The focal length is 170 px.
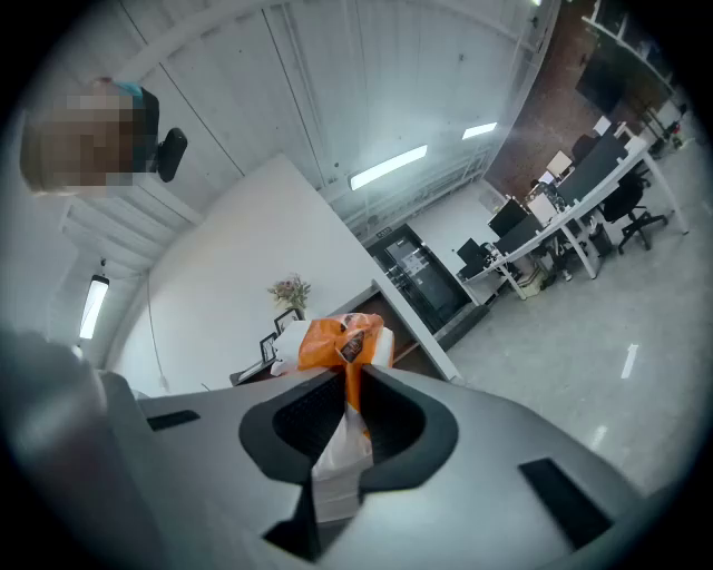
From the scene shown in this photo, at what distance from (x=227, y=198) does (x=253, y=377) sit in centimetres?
156.9

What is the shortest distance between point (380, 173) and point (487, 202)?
416.1 cm

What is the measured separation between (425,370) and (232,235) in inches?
62.27

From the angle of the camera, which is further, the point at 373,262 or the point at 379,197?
the point at 379,197

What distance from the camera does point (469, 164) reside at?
10.953 feet

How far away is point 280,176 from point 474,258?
3.392 m

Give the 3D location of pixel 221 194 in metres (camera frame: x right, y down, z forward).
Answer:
(-1.373, -0.887, 1.328)

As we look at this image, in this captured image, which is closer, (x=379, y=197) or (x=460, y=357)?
(x=460, y=357)

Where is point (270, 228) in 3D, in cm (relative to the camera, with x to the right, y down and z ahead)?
(-60.5, -37.0, 108.4)

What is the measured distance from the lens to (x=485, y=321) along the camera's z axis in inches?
107.99

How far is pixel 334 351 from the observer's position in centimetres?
11.1

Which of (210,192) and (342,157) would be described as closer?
(210,192)

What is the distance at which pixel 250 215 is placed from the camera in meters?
1.157

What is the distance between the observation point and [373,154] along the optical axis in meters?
2.048

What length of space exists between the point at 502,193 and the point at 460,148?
2317mm

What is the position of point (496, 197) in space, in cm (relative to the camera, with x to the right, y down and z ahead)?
(418.8, -250.3, 385.8)

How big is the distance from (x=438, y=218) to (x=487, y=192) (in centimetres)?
209.7

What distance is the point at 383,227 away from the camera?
352.7 cm

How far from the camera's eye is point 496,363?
1.573m

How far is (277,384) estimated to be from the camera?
0.077 meters

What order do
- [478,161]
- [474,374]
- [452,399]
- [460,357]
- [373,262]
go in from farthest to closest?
[478,161], [460,357], [474,374], [373,262], [452,399]

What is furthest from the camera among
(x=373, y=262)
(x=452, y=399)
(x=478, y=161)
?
(x=478, y=161)

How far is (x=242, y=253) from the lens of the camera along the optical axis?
105.9 cm
